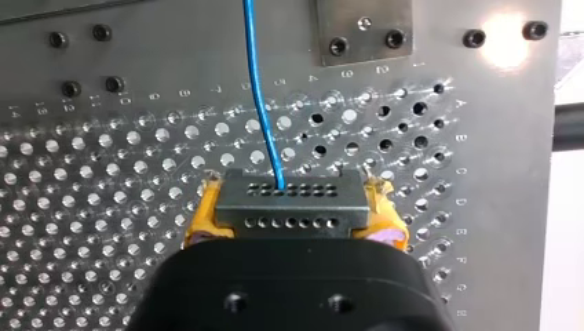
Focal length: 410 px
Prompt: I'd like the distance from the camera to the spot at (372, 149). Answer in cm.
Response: 25.2cm

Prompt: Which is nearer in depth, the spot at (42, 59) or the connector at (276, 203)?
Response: The connector at (276, 203)

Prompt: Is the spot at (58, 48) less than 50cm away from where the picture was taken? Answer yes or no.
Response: Yes

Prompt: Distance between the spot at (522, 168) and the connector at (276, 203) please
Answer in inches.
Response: 7.4in

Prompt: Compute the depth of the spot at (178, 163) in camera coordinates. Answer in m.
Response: 0.273m

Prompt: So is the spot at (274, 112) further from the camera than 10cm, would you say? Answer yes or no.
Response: Yes

